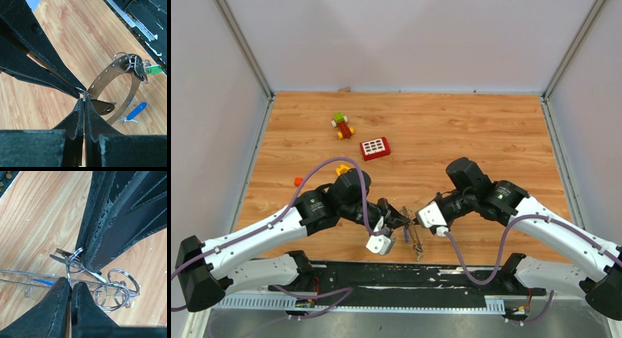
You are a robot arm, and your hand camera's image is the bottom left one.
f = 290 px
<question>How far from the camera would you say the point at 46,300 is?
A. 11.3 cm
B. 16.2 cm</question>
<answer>A</answer>
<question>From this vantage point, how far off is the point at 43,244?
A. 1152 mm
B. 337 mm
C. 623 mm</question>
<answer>B</answer>
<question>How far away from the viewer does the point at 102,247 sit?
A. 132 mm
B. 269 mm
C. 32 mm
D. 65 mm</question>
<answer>A</answer>
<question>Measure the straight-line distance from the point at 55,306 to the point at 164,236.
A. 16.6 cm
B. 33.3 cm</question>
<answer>B</answer>
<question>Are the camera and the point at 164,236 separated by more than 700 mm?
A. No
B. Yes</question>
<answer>A</answer>
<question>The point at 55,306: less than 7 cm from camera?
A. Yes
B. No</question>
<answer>B</answer>
